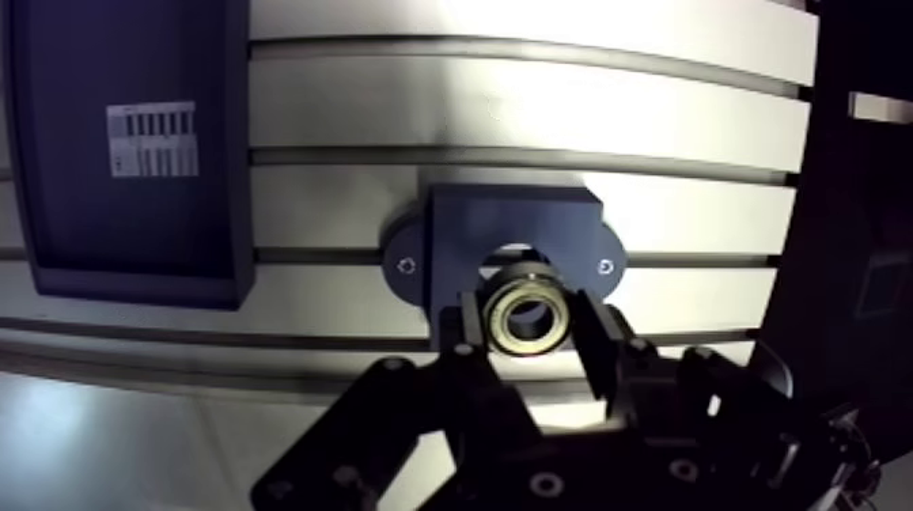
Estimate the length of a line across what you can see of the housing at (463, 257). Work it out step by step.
Actual span ≈ 10.4 cm
Opposite edges: (387, 281), (601, 215)
Span in the image = √((601 - 387)² + (281 - 215)²) = 224 px
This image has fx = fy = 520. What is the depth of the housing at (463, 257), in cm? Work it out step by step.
Distance from the camera = focal length · actual span / span in the image = 520 · 10.4 / 224 = 24.1 cm
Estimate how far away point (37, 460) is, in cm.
29.3
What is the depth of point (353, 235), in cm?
24.6
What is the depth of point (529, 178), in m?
0.239
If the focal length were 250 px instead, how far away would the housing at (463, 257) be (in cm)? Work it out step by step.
Distance from the camera = focal length · actual span / span in the image = 250 · 10.4 / 224 = 11.6 cm
